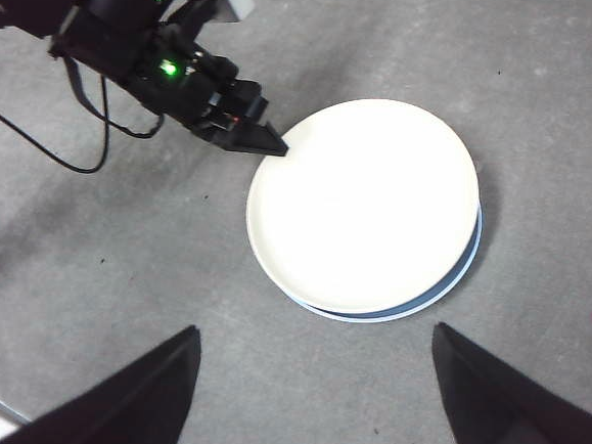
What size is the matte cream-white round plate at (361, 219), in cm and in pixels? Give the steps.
Real size ≈ 20.1 cm
Opposite edges: (289, 294), (439, 119)
Size in pixels = √((439 - 289)² + (294 - 119)²) = 230 px
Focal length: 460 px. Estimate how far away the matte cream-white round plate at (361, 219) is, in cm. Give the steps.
Depth = focal length · real size / size in pixels = 460 · 20.1 / 230 = 40.2 cm
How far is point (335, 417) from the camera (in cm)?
36.1
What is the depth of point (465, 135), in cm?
46.6
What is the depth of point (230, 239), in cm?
45.5
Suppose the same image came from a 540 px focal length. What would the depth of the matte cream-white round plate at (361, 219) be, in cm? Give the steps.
Depth = focal length · real size / size in pixels = 540 · 20.1 / 230 = 47.2 cm
